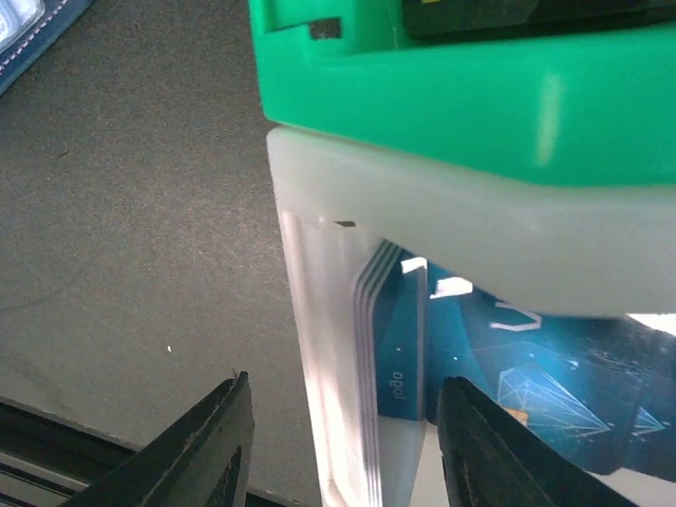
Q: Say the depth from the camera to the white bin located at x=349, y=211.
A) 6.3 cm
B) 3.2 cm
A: A
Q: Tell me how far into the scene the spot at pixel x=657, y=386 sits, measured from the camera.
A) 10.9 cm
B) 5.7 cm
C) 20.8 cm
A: A
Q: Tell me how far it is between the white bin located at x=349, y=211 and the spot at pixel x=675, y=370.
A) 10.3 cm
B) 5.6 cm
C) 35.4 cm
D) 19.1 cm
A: A
